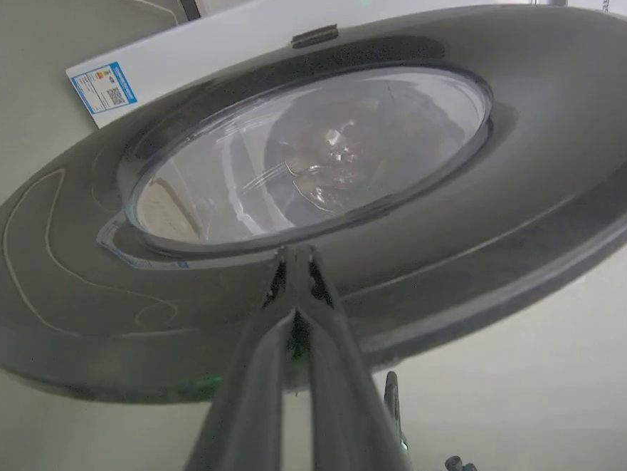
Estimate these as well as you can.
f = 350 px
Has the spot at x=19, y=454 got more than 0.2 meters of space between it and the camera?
yes
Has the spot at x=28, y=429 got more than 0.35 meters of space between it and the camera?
yes
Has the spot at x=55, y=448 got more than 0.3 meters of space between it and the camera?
yes
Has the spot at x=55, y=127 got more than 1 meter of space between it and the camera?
no
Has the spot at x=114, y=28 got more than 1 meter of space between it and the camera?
no
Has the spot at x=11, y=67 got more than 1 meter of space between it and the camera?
no
